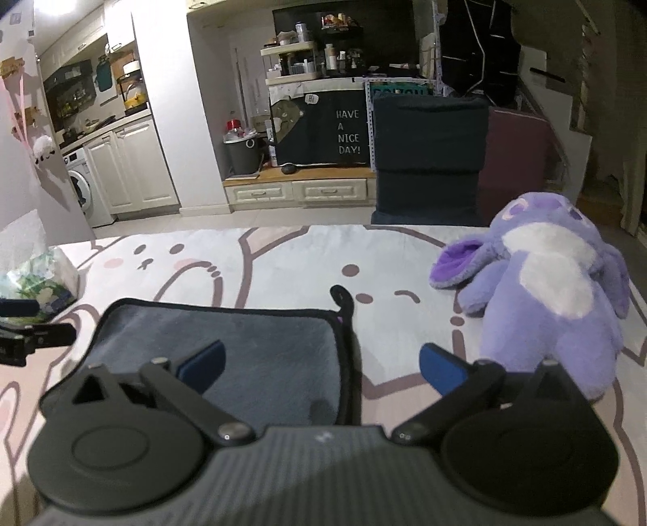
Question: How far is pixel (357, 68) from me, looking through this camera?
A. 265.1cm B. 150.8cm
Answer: B

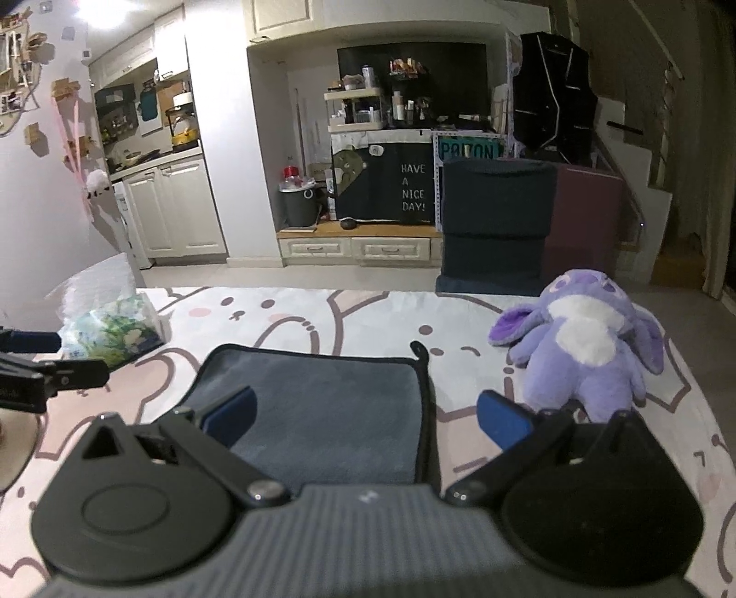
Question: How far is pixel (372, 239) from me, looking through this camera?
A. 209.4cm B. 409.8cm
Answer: A

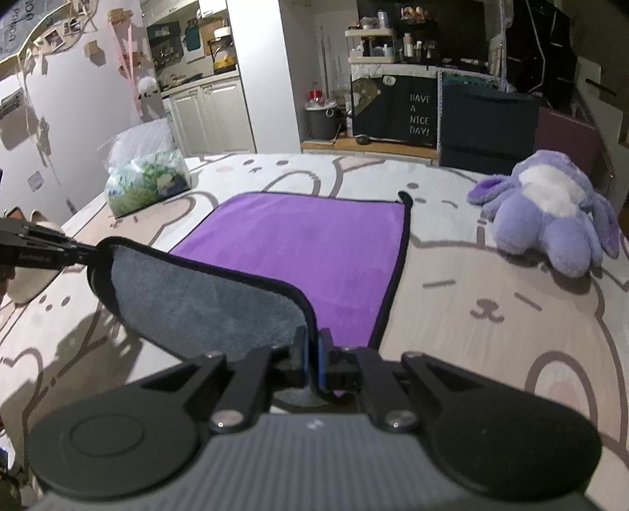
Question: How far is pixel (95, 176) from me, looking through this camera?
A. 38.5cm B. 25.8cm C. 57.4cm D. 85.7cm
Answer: D

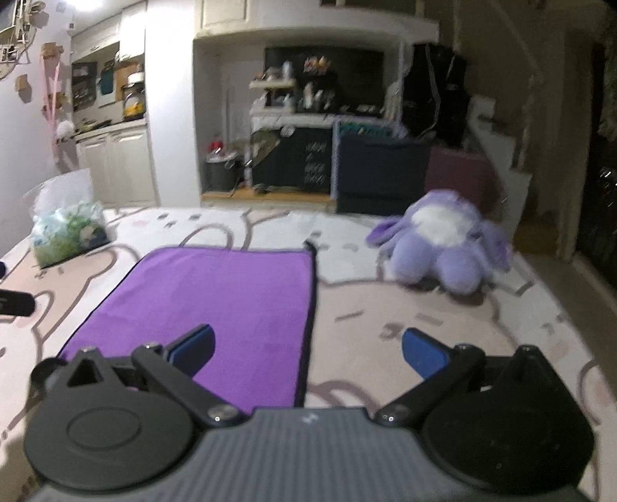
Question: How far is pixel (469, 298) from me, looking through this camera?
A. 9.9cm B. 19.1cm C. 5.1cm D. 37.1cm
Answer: D

